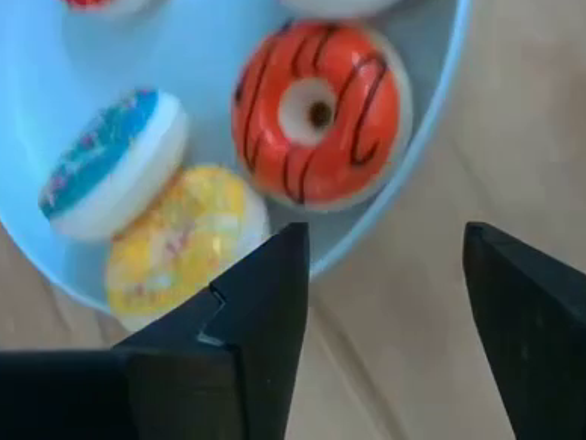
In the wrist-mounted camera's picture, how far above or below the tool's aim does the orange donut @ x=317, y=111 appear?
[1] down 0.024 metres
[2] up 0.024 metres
2
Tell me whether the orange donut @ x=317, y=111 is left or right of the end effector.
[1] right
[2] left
2
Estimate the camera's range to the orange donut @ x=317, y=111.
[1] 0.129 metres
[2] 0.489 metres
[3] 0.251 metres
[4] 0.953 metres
1
